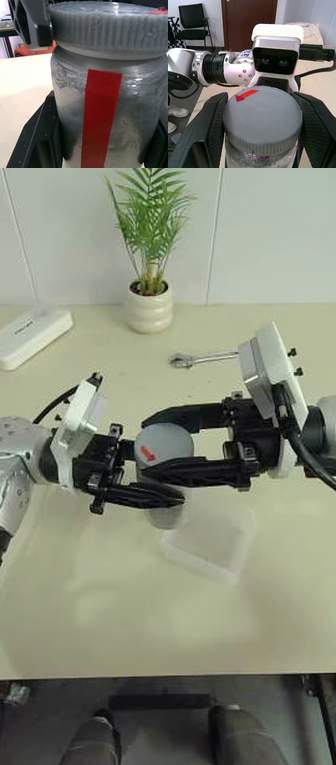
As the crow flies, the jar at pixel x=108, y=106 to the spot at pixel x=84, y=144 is 2.0 centimeters.
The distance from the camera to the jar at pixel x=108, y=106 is 5.4 centimeters.
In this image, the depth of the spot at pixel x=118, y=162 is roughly 6.4 centimeters.
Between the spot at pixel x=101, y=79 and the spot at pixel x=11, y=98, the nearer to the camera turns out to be the spot at pixel x=101, y=79.
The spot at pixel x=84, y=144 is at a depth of 6.2 centimeters.
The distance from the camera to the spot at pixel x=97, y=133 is 5.8 centimeters.
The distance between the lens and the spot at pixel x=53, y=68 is 6.1 centimeters.
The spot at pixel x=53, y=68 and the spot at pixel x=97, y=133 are 2.9 centimeters apart.
